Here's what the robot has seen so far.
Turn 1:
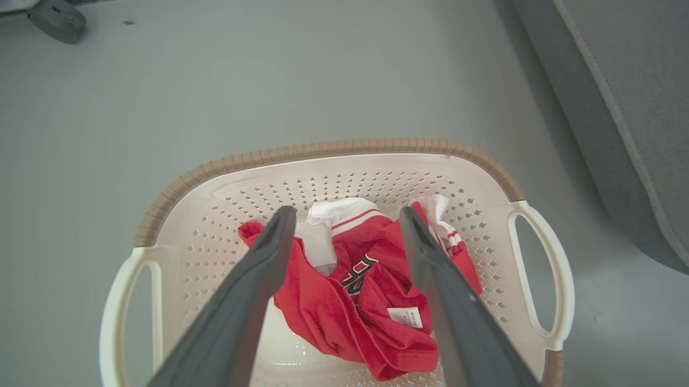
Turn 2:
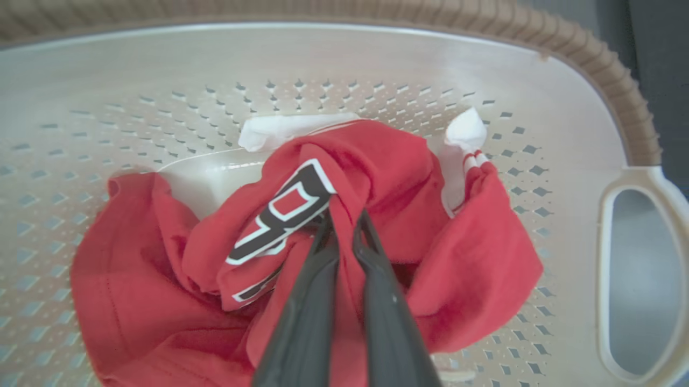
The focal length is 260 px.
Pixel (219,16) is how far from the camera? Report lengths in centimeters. 9.5 centimeters
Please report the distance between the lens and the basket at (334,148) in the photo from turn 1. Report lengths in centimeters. 22.1 centimeters
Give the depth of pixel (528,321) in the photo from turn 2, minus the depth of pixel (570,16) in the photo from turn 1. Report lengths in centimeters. -15.2 centimeters
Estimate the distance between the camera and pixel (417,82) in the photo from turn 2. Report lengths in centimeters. 15.3 centimeters
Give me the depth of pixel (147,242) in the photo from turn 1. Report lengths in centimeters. 17.8 centimeters
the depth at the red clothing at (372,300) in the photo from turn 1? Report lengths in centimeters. 23.6 centimeters
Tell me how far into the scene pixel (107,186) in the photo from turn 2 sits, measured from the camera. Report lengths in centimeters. 16.6 centimeters
